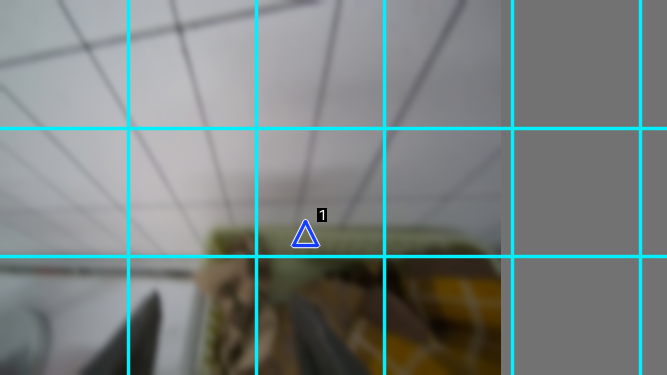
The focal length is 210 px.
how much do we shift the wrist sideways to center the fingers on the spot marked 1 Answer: Right by 9.8 centimetres.
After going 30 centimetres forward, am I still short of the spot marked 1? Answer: No.
